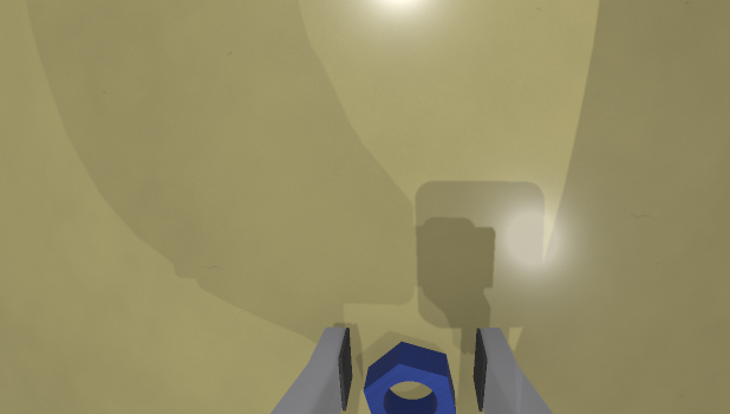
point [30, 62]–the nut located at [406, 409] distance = 0.222 m.
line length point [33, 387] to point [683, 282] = 0.331 m.
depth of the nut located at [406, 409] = 0.188 m.
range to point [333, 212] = 0.180 m.
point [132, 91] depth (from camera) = 0.178 m.
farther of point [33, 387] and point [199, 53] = Point [33, 387].
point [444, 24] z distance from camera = 0.159 m.
